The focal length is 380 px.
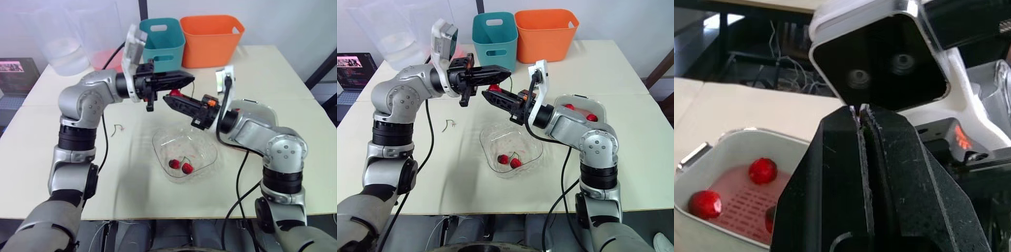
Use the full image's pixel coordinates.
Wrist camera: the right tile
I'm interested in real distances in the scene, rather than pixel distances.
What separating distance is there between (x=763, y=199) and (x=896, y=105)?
0.279m

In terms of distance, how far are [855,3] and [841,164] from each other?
76 millimetres

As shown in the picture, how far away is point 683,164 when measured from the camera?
34.8 centimetres

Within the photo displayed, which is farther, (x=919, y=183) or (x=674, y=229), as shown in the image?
(x=674, y=229)

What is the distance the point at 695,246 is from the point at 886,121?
0.286m

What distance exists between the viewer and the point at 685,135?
520mm

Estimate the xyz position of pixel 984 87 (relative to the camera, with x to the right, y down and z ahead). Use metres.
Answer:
(0.089, -0.024, 0.243)

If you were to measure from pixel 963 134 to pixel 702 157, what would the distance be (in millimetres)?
282

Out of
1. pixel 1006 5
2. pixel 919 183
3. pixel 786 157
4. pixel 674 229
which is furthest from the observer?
pixel 786 157

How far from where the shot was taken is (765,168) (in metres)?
0.410

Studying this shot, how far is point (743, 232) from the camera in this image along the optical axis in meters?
0.354

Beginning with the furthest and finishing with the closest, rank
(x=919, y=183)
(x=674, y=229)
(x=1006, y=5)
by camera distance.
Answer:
(x=674, y=229)
(x=1006, y=5)
(x=919, y=183)

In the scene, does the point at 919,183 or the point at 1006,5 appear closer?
the point at 919,183

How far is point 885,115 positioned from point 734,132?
1.149ft

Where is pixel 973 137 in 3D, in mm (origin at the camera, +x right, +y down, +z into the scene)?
(51, 4, 154)

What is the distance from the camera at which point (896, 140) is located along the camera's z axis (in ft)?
0.246

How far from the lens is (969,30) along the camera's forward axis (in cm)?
12.6

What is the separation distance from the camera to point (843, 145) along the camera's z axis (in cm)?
7.5

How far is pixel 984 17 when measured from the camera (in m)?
0.123

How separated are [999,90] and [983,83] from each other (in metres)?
0.011

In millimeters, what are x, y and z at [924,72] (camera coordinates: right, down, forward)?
(29, -19, 137)

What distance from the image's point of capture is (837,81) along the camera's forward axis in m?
0.145
